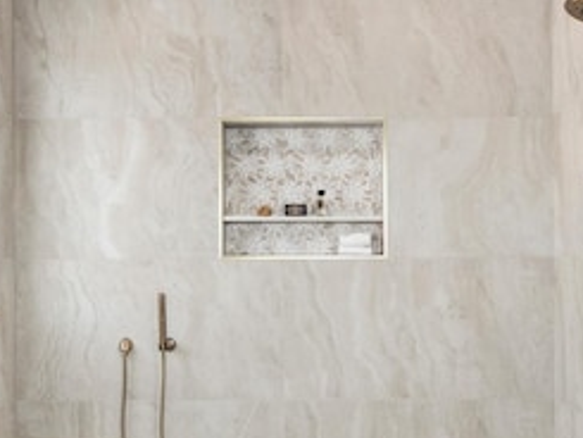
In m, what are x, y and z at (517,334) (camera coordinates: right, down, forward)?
(0.89, 0.46, 3.26)

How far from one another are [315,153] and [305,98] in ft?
0.78

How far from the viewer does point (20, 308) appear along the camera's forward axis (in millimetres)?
3387

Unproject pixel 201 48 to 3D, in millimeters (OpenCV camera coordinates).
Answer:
(-350, -667, 3355)

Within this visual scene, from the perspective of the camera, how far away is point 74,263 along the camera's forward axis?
3.36 metres

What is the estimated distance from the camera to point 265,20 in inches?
132

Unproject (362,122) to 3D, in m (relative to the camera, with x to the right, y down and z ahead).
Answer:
(0.29, -0.38, 3.37)

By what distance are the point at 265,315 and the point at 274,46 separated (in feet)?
3.47

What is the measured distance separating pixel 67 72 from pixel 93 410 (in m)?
1.33

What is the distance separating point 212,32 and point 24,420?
170 centimetres

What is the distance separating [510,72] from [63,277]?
76.3 inches

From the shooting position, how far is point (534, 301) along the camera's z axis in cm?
326

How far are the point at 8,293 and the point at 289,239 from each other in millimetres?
1106

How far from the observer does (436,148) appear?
3.30 m

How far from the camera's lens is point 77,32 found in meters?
3.39

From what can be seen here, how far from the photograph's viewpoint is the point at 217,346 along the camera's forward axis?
3.32m

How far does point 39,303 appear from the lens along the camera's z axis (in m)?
3.38

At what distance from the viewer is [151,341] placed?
3334 millimetres
